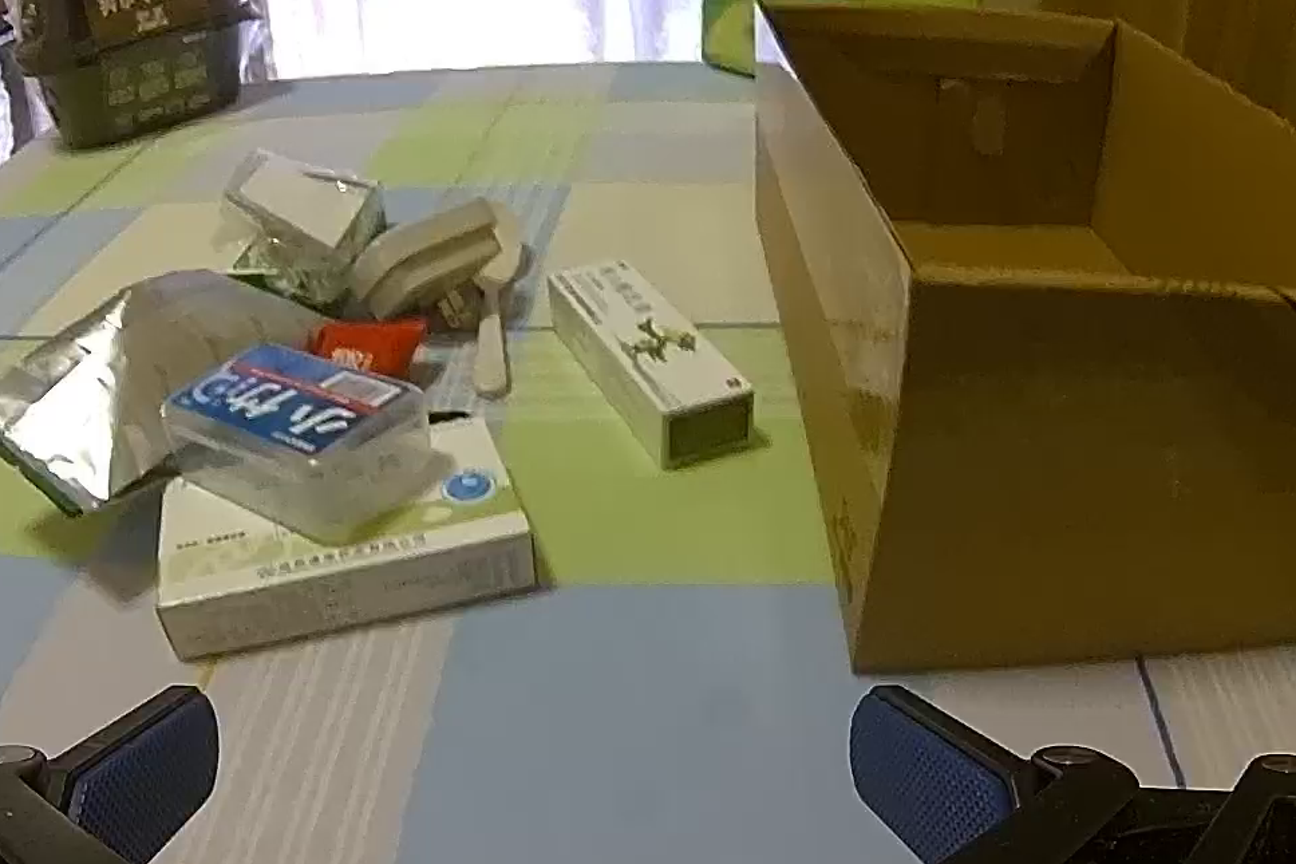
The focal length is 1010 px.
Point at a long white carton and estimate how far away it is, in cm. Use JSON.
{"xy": [650, 365], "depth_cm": 38.6}
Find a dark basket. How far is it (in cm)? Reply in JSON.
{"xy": [134, 43], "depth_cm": 71.4}
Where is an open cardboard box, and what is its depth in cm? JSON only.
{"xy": [1118, 385], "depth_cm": 21.6}
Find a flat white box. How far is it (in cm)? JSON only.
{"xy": [348, 565], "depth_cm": 30.5}
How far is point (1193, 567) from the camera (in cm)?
24.6
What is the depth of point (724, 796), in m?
0.256
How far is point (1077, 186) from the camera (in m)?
0.505
